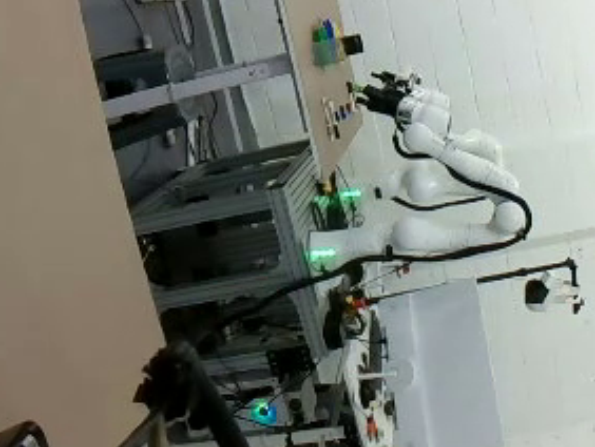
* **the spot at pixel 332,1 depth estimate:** 311.1 centimeters.
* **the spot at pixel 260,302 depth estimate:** 267.0 centimeters.
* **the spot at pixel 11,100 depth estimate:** 73.2 centimeters.
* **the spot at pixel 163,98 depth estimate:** 237.4 centimeters.
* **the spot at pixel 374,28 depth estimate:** 413.1 centimeters.
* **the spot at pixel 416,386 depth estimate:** 224.4 centimeters.
